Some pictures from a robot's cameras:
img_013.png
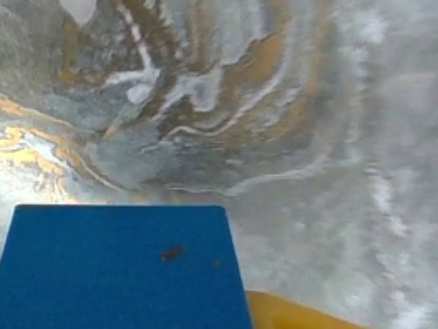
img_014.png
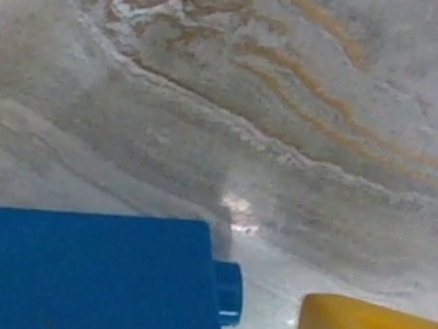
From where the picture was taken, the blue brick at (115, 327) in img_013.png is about 7.7cm away.
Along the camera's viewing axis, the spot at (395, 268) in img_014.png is 11.2cm out.
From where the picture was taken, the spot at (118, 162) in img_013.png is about 12.5cm away.
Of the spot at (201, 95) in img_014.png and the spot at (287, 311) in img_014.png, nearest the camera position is the spot at (201, 95) in img_014.png.
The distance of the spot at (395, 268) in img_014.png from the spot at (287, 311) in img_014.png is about 1.9cm.
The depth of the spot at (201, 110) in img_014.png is 9.6cm.
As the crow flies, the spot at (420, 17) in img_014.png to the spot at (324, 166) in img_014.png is 2.6cm.
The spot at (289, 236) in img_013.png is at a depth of 13.7cm.
